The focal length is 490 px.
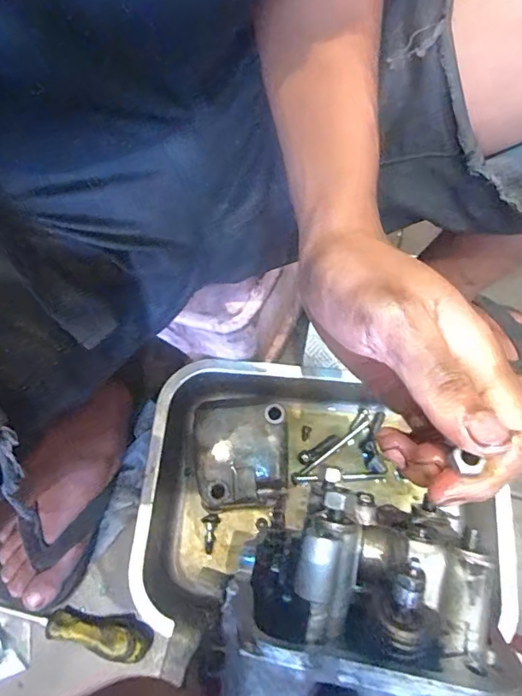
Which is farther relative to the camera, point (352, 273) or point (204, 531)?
point (204, 531)

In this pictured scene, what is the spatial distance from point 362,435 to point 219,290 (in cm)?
24.5

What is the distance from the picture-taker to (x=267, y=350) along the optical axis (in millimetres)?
585

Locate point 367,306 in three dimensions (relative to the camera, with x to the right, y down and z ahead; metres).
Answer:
(0.041, -0.016, 0.191)

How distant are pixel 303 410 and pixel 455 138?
0.35m

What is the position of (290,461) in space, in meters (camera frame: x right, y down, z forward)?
(0.034, 0.131, 0.568)

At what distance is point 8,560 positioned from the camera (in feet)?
1.70

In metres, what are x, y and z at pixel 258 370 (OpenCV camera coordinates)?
(-0.003, 0.025, 0.539)

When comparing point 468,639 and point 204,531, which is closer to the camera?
point 468,639

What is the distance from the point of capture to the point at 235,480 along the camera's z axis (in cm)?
51.3

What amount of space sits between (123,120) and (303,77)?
10.2 centimetres

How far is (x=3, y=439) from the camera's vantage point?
0.902 ft

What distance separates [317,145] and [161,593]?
441mm

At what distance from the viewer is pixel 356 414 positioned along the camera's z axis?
58.5cm

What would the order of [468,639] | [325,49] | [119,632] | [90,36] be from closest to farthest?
[468,639]
[90,36]
[325,49]
[119,632]

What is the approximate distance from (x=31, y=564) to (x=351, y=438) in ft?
1.22

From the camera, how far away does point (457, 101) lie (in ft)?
0.97

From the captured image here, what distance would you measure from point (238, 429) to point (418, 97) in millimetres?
351

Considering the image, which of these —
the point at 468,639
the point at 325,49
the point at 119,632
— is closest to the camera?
the point at 468,639

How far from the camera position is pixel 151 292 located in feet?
1.29

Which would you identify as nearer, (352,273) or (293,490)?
(352,273)

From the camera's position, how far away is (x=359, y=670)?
0.501ft

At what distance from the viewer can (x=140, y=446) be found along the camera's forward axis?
0.55 meters
